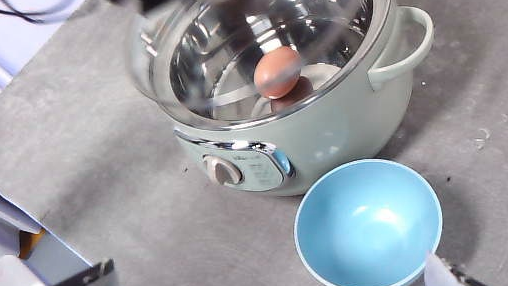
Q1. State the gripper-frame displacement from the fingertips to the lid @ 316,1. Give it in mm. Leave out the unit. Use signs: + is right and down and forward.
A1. 41, -80, 375

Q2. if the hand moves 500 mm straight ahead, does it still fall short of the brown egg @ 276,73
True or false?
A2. false

